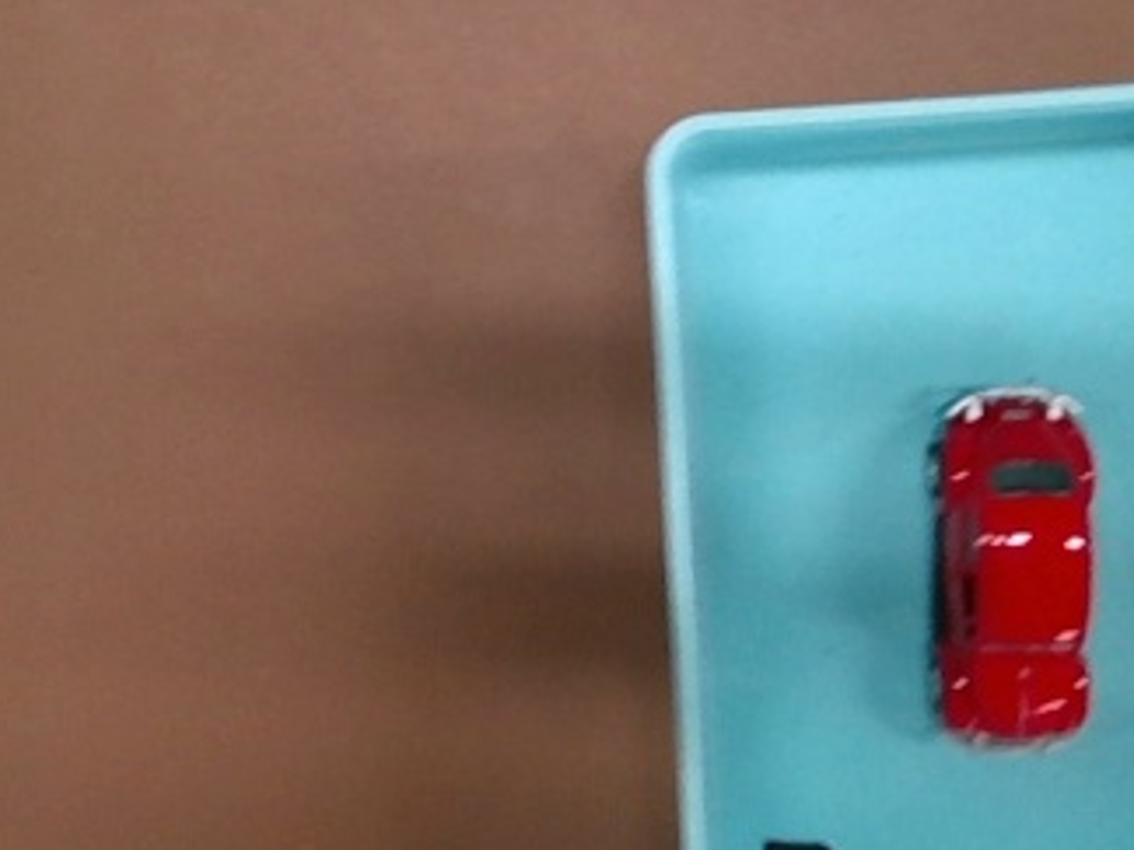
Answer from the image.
[request] To grasp the toy at pixel (1009, 445), what opening width is needed? I need it in metres. A rough figure will do.
[reply] 0.04 metres
[request] Let me know the length of the toy at pixel (1009, 445). I need it in metres. A rough figure will do.
[reply] 0.11 metres
